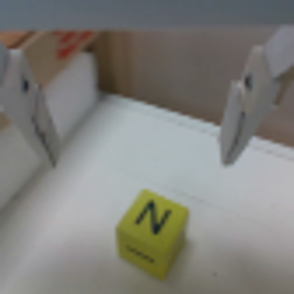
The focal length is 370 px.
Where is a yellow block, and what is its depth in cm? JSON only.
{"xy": [152, 232], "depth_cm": 21.7}
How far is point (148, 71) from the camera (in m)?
0.42
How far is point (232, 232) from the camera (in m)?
0.26
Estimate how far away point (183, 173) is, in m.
0.29
